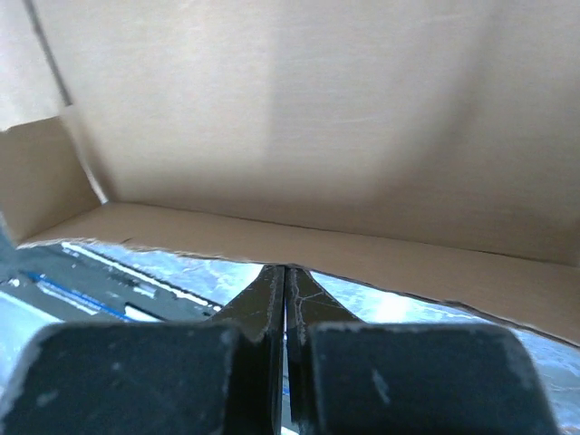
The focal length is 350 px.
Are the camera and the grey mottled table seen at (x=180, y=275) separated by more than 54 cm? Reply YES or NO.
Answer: NO
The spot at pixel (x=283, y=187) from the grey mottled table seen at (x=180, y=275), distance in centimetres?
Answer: That's roughly 11.4 cm.
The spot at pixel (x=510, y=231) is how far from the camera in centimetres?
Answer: About 14.6 cm from the camera.
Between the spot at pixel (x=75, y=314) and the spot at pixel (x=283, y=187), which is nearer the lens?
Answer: the spot at pixel (x=283, y=187)
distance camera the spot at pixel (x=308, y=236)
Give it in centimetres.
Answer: Roughly 17.5 cm from the viewpoint.
